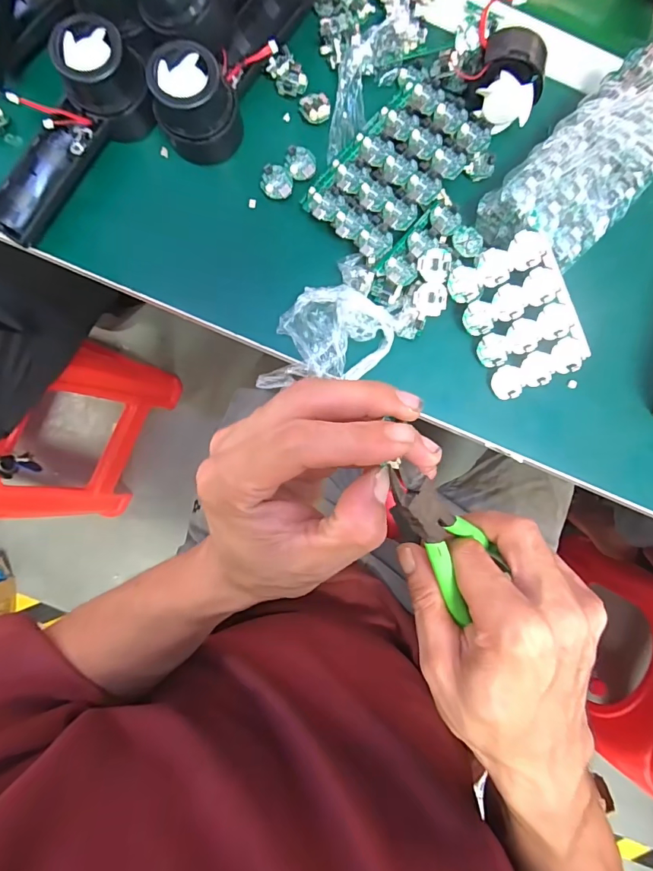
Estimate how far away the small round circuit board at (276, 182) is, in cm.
33.5
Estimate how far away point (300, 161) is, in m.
0.333
